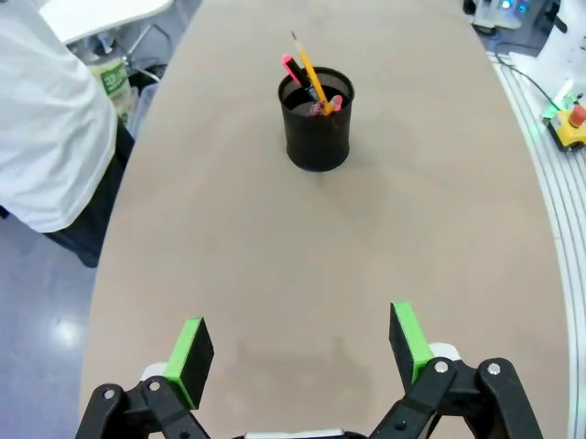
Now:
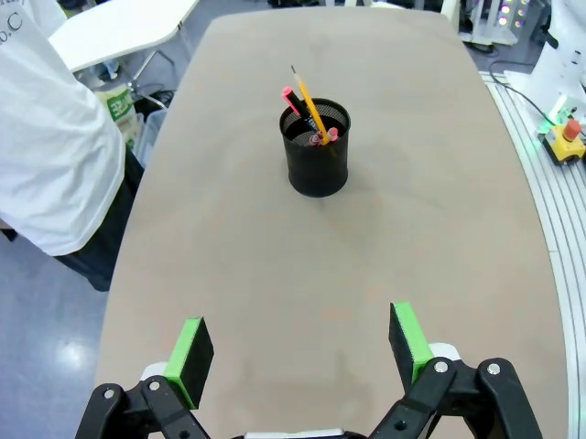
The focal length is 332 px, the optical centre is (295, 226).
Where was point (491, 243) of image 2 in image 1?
[497, 226]
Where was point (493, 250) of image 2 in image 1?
[499, 233]
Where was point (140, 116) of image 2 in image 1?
[134, 90]
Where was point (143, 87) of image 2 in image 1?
[138, 61]
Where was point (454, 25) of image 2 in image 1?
[460, 4]
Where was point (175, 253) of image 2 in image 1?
[165, 229]
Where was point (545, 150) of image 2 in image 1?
[549, 134]
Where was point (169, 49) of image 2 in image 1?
[165, 22]
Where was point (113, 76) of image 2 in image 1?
[108, 50]
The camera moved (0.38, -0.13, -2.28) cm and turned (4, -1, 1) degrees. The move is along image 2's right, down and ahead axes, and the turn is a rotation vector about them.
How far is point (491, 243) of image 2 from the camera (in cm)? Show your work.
In image 1: (497, 226)
Lens distortion: too large to triangulate
Depth by eye ≈ 38.1 cm
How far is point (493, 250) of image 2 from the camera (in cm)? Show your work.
In image 1: (499, 233)
Lens distortion: too large to triangulate
Depth by eye ≈ 37.7 cm
